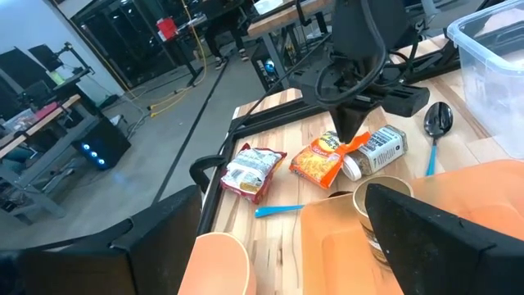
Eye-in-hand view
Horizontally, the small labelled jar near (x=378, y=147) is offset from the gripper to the right.
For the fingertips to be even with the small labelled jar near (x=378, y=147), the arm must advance thirty centimetres.
